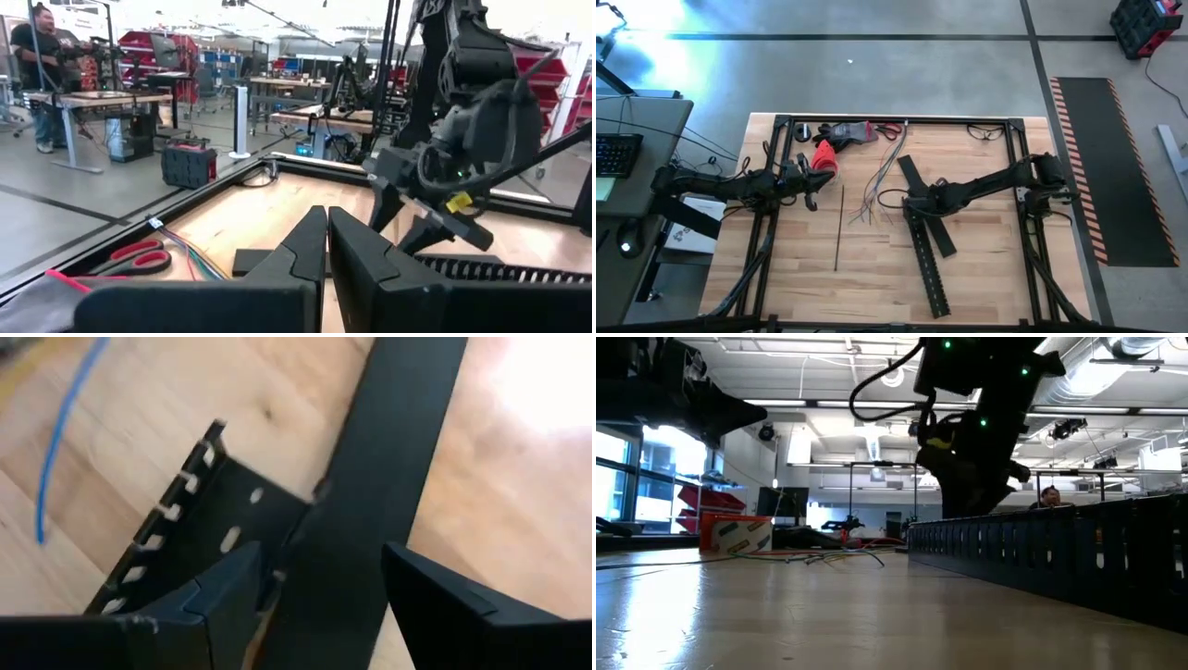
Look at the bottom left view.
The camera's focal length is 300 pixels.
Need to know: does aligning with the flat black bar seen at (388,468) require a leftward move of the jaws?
No.
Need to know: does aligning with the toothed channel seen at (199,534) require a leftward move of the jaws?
Yes.
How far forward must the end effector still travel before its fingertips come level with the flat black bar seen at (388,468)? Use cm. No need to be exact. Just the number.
5
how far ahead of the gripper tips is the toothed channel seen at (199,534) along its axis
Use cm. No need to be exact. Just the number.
3
